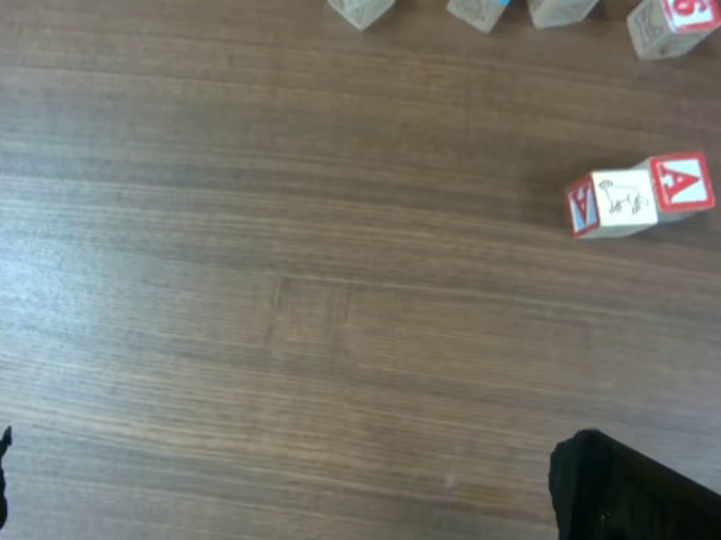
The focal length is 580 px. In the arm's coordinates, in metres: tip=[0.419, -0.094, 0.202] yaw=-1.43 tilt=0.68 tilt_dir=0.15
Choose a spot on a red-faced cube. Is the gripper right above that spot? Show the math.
Red-faced cube: at (681, 173)
Going straight down, the gripper lands at: (287, 413)
Error right in the image ≈ 0.202 m
Error up in the image ≈ 0.124 m
Image right, in the arm's axes = (cos(yaw), sin(yaw)) = (cos(-1.43), sin(-1.43)) = (0.140, -0.990)
Image up, in the arm's axes = (-sin(yaw), cos(yaw)) = (0.990, 0.140)
Move = error right * image right + error up * image up = 0.202 * (0.140, -0.990) + 0.124 * (0.990, 0.140) = (0.151, -0.183) m
New position = tip + move = (0.419, -0.094) + (0.151, -0.183) = (0.570, -0.277) m
Length of the move = sqrt(0.151^2 + (-0.183)^2) = 0.237 m
Lined up (within 0.02 m)? 0.237 >= 0.02, so no
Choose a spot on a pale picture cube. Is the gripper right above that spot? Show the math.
Pale picture cube: at (672, 22)
Going straight down, the gripper lands at: (287, 413)
Error right in the image ≈ 0.209 m
Error up in the image ≈ 0.212 m
Image right, in the arm's axes = (cos(yaw), sin(yaw)) = (cos(-1.43), sin(-1.43)) = (0.140, -0.990)
Image up, in the arm's axes = (-sin(yaw), cos(yaw)) = (0.990, 0.140)
Move = error right * image right + error up * image up = 0.209 * (0.140, -0.990) + 0.212 * (0.990, 0.140) = (0.239, -0.177) m
New position = tip + move = (0.419, -0.094) + (0.239, -0.177) = (0.658, -0.271) m
Length of the move = sqrt(0.239^2 + (-0.177)^2) = 0.297 m
Lined up (within 0.02 m)? 0.297 >= 0.02, so no
